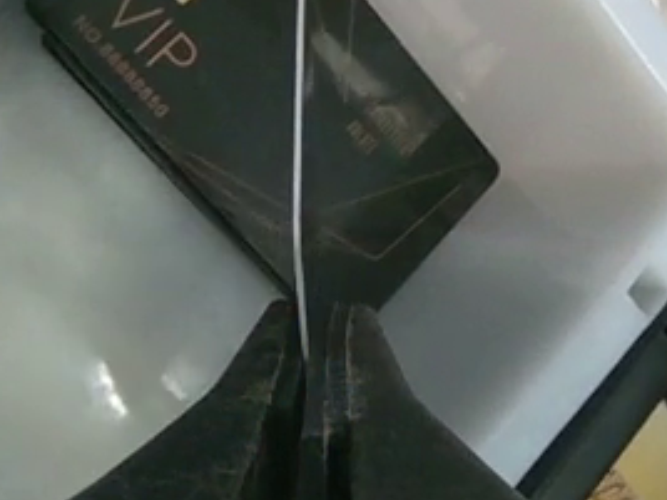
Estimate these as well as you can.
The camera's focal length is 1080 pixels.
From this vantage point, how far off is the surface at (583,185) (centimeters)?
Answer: That's 20.8 centimeters.
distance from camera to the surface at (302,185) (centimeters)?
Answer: 23.0 centimeters.
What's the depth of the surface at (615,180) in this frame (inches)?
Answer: Depth: 7.8 inches.
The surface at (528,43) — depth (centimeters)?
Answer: Its depth is about 19.2 centimeters.
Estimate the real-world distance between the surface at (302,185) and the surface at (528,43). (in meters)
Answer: About 0.061 meters apart.
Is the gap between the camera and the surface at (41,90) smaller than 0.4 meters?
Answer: Yes.
